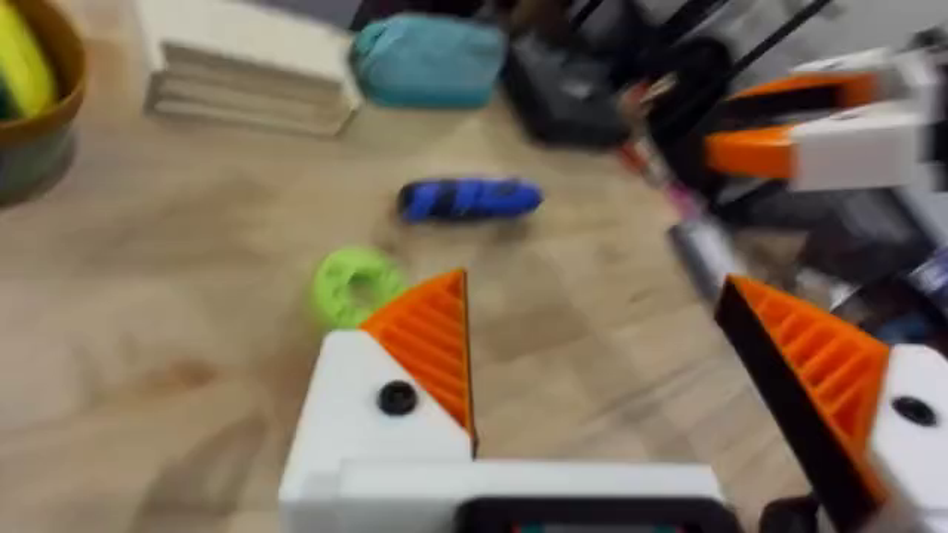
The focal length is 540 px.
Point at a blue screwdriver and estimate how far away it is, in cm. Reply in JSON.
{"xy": [467, 199], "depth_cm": 58.7}
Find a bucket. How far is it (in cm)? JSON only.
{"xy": [36, 133], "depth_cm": 30.5}
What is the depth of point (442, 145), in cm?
67.2
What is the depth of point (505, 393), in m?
0.532
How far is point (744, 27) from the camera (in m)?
1.654
